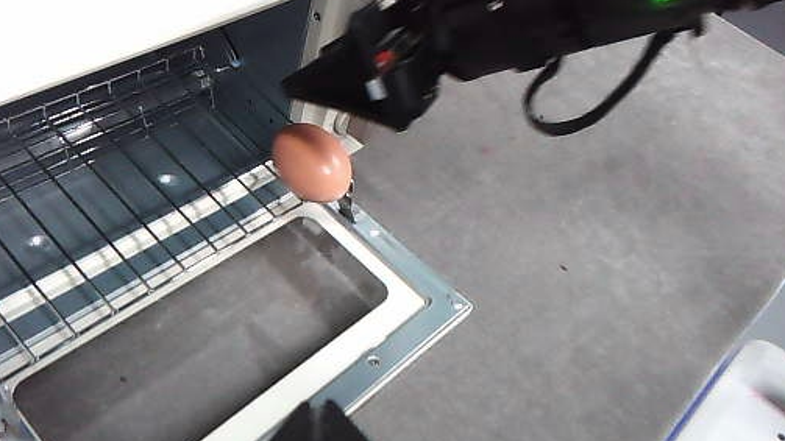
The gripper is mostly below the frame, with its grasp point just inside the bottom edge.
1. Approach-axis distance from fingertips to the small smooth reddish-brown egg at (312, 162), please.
301 mm
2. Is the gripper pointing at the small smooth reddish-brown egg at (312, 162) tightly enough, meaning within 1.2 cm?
No
